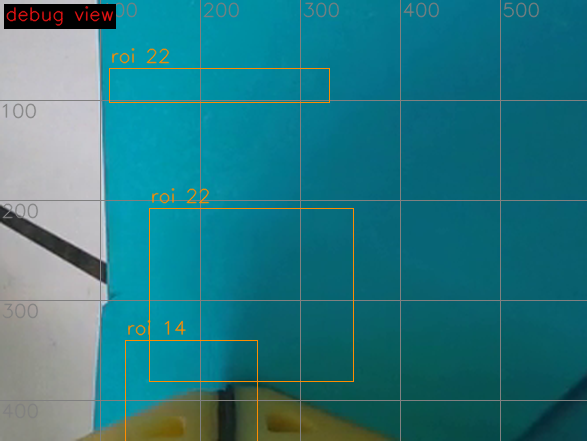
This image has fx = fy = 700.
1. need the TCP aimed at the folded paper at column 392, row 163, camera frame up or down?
up
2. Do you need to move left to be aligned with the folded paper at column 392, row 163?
Nope.
